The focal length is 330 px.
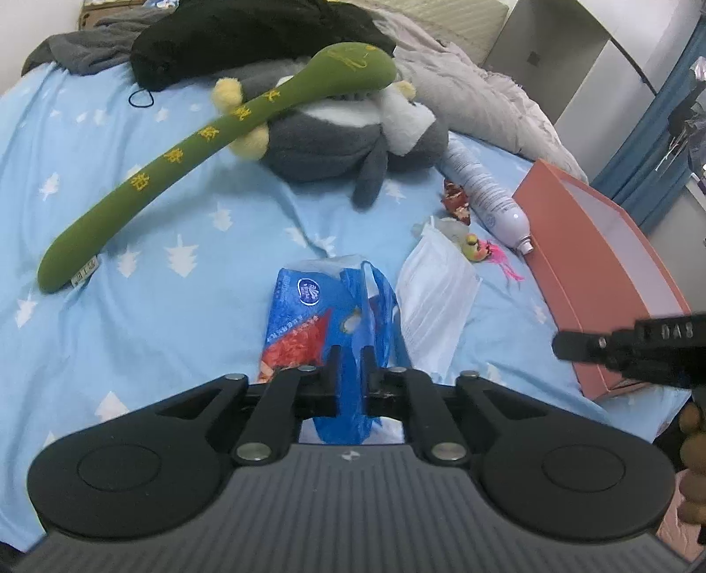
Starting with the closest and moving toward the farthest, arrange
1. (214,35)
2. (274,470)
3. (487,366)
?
(274,470)
(487,366)
(214,35)

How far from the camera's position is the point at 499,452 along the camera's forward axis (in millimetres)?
56

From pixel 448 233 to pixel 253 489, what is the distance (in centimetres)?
38.4

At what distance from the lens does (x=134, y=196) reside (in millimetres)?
216

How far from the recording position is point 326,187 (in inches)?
14.48

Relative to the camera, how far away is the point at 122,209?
21.1 cm

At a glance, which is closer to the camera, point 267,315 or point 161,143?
point 267,315

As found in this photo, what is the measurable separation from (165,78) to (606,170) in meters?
2.714

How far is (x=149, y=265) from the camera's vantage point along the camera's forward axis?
0.766ft

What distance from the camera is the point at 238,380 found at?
0.094 metres

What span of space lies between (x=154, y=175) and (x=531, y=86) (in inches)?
93.41

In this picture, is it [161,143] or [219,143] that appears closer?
[219,143]

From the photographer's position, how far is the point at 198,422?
0.066 meters

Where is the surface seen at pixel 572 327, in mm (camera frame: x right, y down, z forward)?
(270, 62, 340)

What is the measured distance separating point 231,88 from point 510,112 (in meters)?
0.668

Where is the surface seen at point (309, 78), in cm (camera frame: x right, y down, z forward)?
(-4.5, -20.8, 30.0)

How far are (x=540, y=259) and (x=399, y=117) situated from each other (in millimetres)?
269

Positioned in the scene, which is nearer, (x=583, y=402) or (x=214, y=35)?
(x=583, y=402)

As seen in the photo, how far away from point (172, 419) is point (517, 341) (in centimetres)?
33.8

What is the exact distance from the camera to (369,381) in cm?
10.6

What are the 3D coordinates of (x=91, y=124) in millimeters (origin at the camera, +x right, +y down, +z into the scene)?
(-356, -208, 307)

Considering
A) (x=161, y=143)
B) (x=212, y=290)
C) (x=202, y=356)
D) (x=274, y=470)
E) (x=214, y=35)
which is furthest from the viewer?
(x=214, y=35)

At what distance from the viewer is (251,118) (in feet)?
0.884
